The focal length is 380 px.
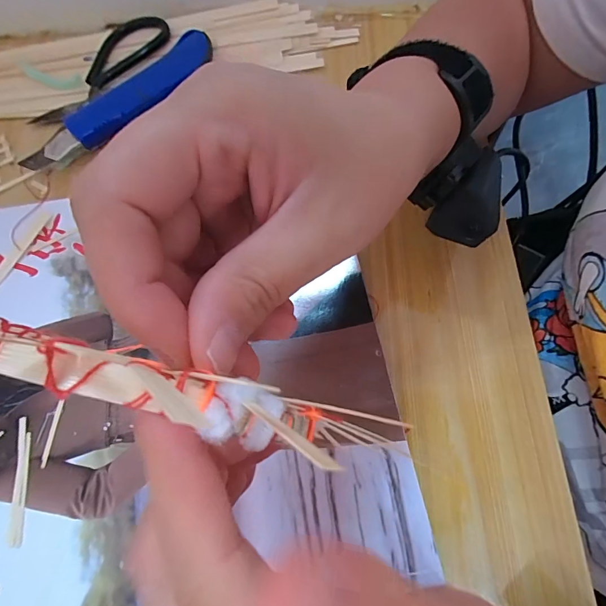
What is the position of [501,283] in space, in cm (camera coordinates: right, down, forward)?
(13.2, -1.3, 25.4)

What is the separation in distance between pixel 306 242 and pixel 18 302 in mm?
254

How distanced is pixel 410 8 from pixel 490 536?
1.427 feet

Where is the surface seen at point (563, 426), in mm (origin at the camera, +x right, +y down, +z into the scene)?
(178, 84, 262)

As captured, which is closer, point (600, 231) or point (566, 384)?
point (600, 231)

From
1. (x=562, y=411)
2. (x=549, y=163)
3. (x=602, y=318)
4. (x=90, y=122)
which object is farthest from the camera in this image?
(x=549, y=163)

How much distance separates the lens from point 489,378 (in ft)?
0.768

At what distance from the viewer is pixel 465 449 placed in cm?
22.1

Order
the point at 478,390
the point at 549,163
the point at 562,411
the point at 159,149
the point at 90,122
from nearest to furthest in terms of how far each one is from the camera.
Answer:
the point at 159,149 → the point at 478,390 → the point at 562,411 → the point at 90,122 → the point at 549,163

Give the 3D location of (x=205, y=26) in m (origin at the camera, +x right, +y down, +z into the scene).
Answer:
(-0.089, -0.252, 0.348)

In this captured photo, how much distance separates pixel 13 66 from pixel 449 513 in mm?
495

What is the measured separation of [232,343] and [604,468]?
0.895 ft

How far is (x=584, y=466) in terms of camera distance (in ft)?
0.829

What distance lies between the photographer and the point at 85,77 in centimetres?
34.4

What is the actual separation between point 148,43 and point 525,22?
0.306 meters

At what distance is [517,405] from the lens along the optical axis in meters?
0.228

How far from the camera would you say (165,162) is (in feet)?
0.290

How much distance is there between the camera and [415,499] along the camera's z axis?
0.205 metres

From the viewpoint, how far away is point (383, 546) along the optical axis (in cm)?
19.8

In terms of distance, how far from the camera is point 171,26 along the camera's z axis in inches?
13.68

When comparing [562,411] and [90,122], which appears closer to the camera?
[562,411]

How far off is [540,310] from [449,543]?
0.594ft
